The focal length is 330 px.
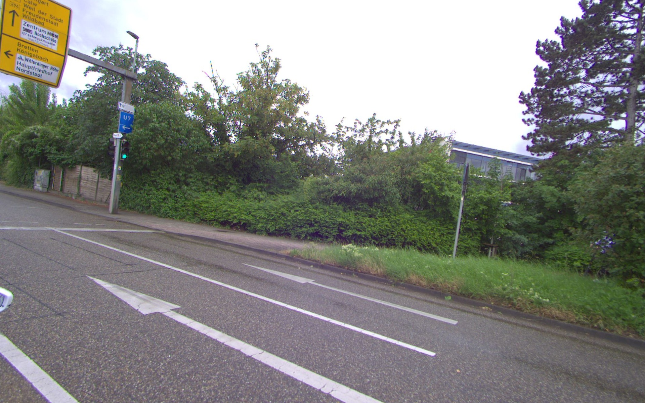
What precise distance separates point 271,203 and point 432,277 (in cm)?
879

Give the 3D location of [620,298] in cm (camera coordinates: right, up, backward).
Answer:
(575, -163, -643)

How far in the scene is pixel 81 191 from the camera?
786 inches

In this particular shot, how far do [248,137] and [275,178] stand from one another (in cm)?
238

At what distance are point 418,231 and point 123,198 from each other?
48.7 ft

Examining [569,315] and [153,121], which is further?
[153,121]

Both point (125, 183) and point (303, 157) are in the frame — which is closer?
point (125, 183)

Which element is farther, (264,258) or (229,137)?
(229,137)

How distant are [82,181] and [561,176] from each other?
25.6m

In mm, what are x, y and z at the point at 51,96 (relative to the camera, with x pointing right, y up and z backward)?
(-19775, 7991, -24057)

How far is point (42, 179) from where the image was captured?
69.9 ft

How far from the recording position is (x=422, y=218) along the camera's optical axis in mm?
14150

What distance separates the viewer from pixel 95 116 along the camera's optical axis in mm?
18395

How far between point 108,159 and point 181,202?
4.97 metres

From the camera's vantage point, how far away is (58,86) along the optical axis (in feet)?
42.6

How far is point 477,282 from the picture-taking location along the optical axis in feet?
23.7

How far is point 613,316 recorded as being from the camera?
6058 mm

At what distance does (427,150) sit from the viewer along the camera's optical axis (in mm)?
16171

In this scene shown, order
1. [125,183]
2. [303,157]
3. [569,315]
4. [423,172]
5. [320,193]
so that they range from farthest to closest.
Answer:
1. [303,157]
2. [125,183]
3. [320,193]
4. [423,172]
5. [569,315]

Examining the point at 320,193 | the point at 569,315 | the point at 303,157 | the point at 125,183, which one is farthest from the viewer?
the point at 303,157

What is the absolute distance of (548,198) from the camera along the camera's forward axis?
13.8 metres

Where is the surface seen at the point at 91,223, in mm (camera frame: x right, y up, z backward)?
(-8063, -440, -11497)

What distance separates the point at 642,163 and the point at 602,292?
8.37 ft
